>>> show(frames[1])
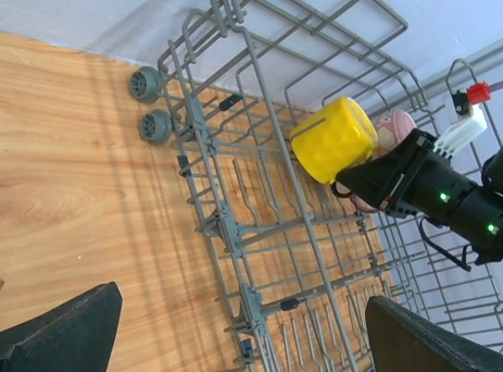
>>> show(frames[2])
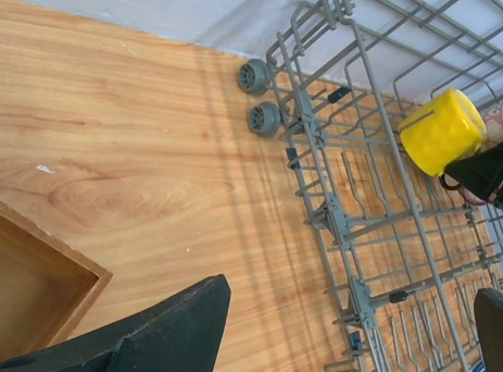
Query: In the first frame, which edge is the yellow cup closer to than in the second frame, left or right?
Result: Left
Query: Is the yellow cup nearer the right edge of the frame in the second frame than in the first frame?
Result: Yes
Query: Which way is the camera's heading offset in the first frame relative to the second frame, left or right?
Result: Right
